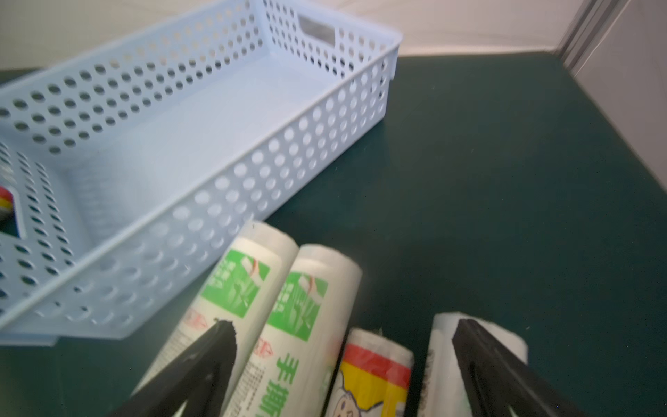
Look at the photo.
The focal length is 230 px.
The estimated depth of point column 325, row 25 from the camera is 288 mm.
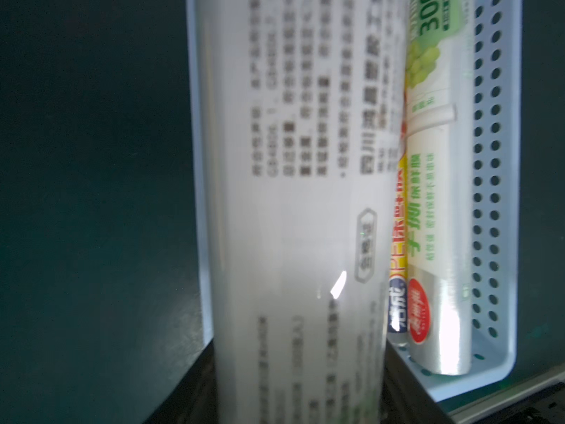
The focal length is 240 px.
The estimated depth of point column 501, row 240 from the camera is 197 mm.
